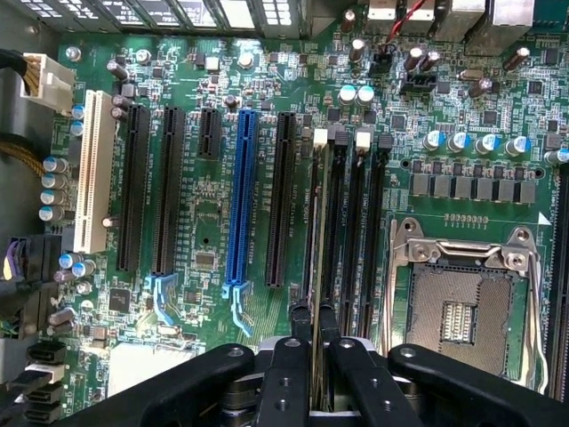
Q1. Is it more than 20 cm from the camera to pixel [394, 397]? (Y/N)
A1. N

